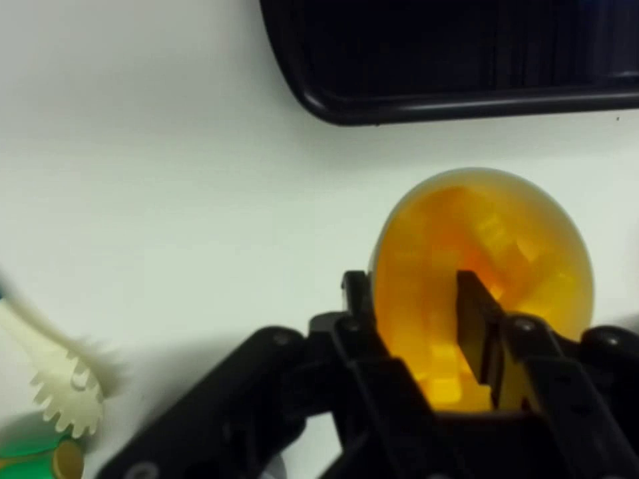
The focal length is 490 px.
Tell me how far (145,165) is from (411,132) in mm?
157

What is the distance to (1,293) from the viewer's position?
0.969 feet

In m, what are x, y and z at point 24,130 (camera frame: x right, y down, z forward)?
(-0.167, -0.062, 0.275)

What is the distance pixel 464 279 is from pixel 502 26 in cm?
18.7

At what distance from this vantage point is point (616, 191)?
306 mm

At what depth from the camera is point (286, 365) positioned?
0.367 feet

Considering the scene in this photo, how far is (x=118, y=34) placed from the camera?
0.268 meters

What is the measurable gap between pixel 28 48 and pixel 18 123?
4.1 centimetres

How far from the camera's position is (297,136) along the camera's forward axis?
285 mm

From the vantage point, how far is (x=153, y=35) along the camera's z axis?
269 millimetres

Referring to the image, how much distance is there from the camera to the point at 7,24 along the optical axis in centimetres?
26.3

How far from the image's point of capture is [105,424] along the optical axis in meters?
0.320

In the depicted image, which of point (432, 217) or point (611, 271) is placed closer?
point (432, 217)

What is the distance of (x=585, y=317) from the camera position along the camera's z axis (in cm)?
17.4

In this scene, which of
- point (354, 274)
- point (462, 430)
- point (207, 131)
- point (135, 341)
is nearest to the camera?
point (462, 430)

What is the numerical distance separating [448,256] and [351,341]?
68 mm

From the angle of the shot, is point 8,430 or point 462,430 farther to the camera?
point 8,430

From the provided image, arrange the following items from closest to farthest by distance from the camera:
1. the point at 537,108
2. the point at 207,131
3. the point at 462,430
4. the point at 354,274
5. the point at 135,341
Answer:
the point at 462,430 < the point at 354,274 < the point at 537,108 < the point at 207,131 < the point at 135,341

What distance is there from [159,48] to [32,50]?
69 mm

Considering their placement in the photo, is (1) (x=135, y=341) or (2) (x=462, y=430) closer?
(2) (x=462, y=430)

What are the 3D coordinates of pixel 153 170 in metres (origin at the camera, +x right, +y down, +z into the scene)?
(-0.097, -0.040, 0.285)

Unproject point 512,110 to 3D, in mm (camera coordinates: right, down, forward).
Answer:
(103, -69, 261)

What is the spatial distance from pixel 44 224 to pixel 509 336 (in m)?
0.270
